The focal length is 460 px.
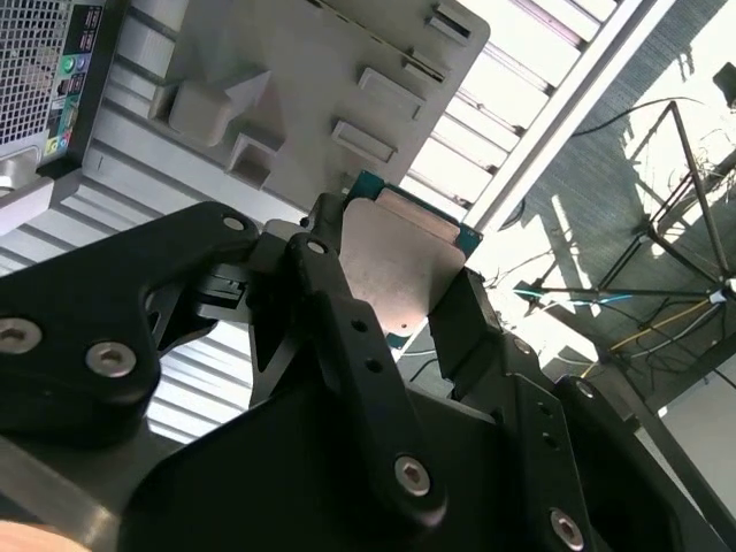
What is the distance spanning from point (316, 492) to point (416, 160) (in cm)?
37.7

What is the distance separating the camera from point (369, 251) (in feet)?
0.47

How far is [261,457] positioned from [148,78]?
40.9 cm

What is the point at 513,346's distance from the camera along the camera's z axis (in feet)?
0.38

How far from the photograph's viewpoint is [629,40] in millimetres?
362

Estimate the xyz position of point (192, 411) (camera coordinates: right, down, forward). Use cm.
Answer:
(-21.8, 17.3, 56.9)

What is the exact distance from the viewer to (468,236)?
0.14 metres

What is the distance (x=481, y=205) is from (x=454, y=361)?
32.5 centimetres

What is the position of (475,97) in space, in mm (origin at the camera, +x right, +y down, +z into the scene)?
(93, -150, 386)

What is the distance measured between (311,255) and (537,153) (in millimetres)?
361

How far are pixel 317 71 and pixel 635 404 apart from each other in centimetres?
138.8

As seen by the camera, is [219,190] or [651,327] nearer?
[219,190]

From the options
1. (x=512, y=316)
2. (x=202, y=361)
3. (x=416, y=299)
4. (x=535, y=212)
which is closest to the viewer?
(x=416, y=299)

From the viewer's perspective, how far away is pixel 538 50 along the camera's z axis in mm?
368

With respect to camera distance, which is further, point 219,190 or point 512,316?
point 512,316

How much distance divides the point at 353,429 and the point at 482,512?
0.081ft

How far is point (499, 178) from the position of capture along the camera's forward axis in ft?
1.38

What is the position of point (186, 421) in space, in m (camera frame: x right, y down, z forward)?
(-0.229, 0.189, 0.577)

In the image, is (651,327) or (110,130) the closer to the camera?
(110,130)

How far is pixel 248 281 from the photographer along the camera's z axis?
0.10 m

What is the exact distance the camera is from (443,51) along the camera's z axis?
36.2cm

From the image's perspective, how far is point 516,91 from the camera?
38.4 cm

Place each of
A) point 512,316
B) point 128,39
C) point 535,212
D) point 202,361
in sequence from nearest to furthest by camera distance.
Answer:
1. point 128,39
2. point 202,361
3. point 535,212
4. point 512,316
